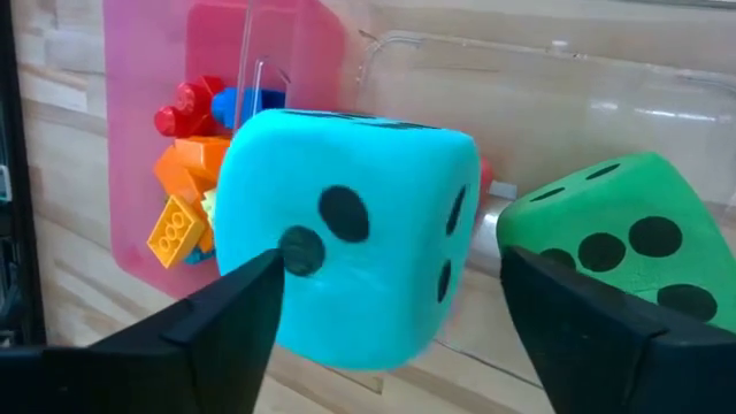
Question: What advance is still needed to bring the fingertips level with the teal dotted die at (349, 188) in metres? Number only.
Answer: 0.007

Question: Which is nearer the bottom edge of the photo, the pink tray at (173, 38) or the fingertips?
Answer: the fingertips

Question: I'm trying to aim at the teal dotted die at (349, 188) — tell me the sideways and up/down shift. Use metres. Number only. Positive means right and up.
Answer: (-0.016, +0.023)

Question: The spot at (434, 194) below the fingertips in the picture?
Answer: no

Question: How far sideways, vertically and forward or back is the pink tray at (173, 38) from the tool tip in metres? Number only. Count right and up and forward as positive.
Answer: (-0.188, +0.080, +0.276)

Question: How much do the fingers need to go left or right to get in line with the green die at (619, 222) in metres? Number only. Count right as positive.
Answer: +0.094

